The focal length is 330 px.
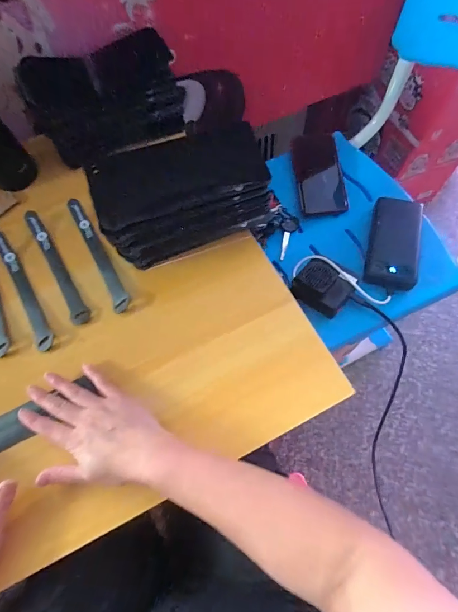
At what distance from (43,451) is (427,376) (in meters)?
0.88

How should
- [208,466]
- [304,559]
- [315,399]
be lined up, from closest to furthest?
[304,559] < [208,466] < [315,399]

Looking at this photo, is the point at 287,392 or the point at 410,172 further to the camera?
the point at 410,172

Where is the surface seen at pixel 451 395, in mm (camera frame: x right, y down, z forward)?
(568, 229, 845)

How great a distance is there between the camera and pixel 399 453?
2.564 ft

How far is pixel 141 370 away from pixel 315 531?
0.788 ft

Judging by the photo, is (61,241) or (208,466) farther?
(61,241)

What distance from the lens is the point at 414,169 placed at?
0.95 meters

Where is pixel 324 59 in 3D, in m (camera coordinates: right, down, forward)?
(0.251, -0.645, 0.868)

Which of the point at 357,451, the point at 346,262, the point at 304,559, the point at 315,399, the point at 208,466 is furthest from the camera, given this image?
the point at 357,451

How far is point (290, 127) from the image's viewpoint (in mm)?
947

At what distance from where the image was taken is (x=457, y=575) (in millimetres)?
722

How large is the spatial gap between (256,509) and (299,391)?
12.6cm

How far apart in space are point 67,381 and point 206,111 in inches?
24.60

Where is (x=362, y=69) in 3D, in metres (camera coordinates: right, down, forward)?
(0.359, -0.636, 0.893)

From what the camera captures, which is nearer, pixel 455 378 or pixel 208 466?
pixel 208 466

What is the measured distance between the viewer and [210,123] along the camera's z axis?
0.73 m

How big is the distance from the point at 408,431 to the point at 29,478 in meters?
0.80

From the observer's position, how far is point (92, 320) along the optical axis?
0.42 meters

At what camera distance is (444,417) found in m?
0.82

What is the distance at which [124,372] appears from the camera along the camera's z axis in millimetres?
389

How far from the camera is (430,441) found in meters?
0.81

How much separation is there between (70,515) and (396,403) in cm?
76.1
